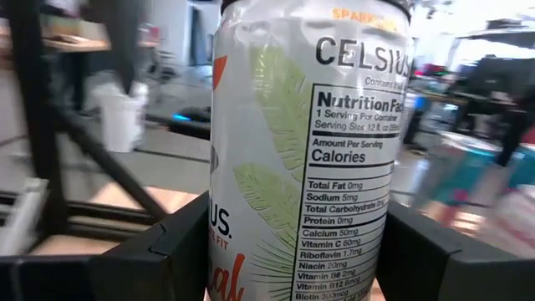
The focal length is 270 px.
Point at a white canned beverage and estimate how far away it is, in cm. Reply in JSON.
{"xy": [313, 61], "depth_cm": 6.0}
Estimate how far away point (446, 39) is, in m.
4.05
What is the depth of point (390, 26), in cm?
6.4
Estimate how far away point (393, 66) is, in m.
0.07
